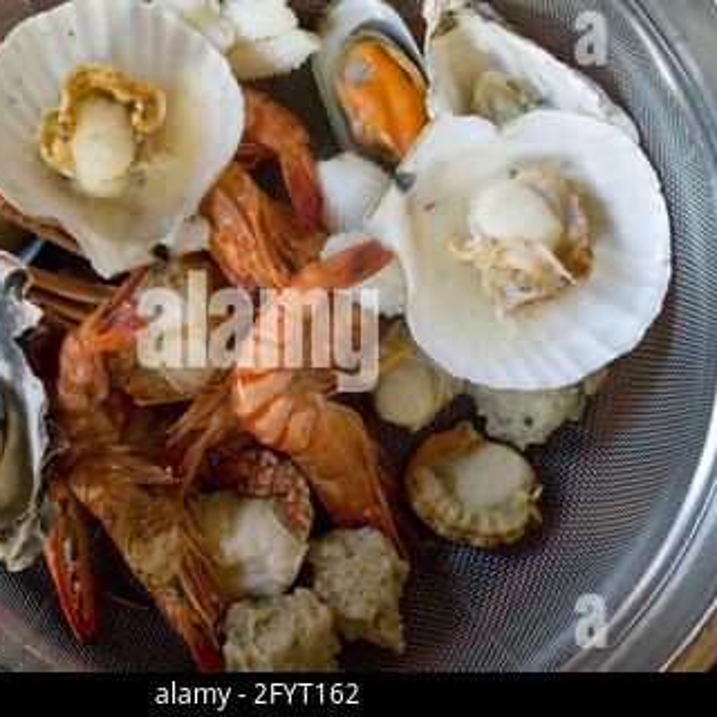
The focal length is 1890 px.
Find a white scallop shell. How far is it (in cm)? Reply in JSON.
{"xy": [552, 321], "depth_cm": 64.7}
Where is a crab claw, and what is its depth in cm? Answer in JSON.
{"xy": [72, 563], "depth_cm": 64.3}
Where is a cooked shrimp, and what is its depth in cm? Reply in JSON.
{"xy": [135, 482], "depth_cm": 63.9}
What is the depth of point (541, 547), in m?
0.67
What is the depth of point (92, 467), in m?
0.64
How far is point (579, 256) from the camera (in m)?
0.64
